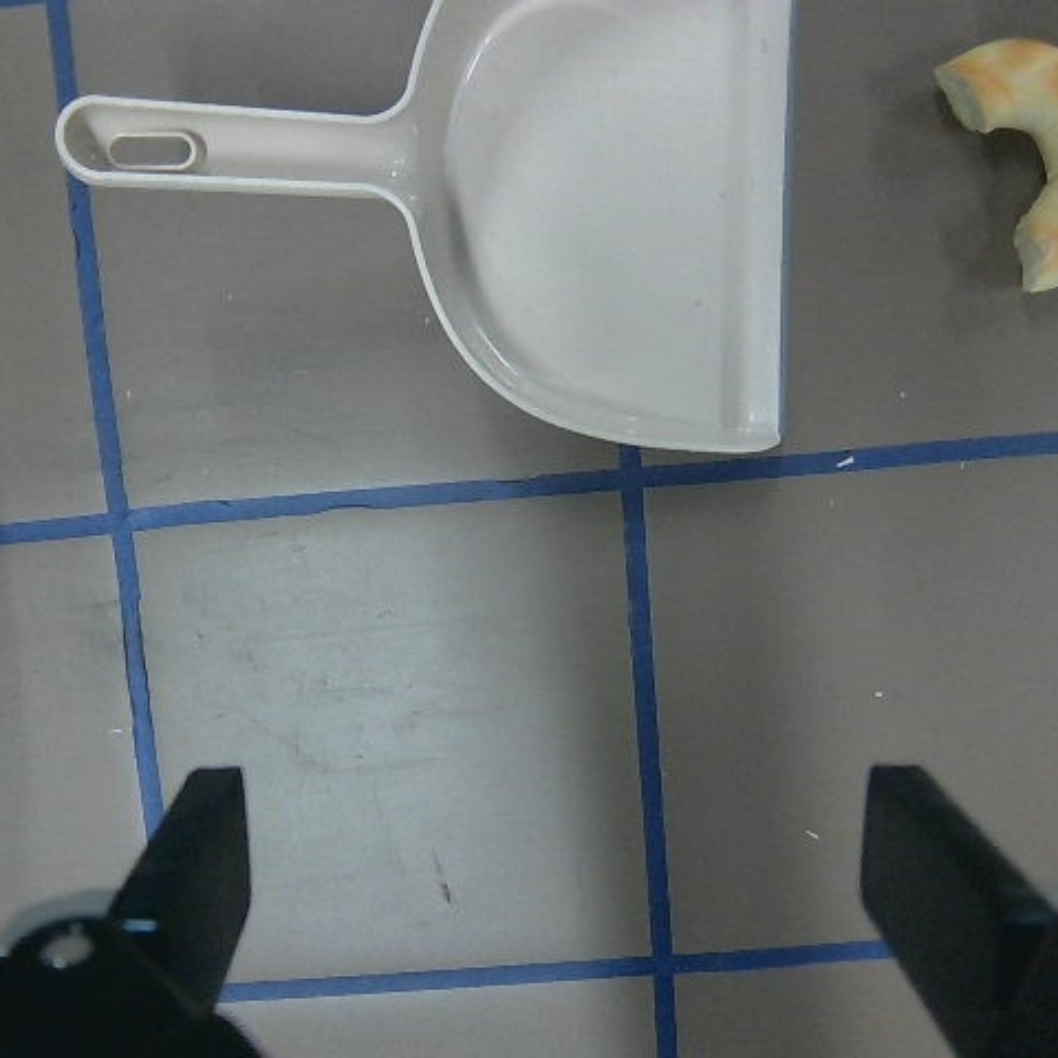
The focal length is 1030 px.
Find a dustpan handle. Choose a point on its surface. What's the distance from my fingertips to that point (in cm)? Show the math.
Where the fingertips would meet: pixel (557, 776), depth ≈ 15.9 cm
Dustpan handle: pixel (115, 142), depth ≈ 37.9 cm
Forward = object depth - fingertip depth = 37.9 - 15.9 = 22.0 cm
Right of the fingertips ≈ -14.7 cm
Down from the fingertips ≈ -18.0 cm
Straight-line distance = √(forward² + right² + down²) = √(22.0² + (-14.7)² + (-18.0)²) = 32.0 cm
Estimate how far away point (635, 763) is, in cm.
48.8
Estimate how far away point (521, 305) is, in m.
0.461
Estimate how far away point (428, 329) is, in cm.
46.7
